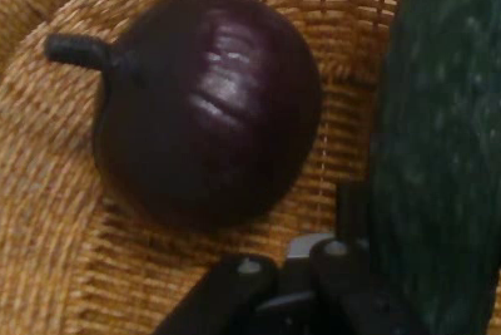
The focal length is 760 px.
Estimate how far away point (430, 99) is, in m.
0.149
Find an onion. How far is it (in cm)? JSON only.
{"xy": [203, 107], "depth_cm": 21.9}
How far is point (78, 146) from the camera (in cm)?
28.3
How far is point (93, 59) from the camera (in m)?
0.225
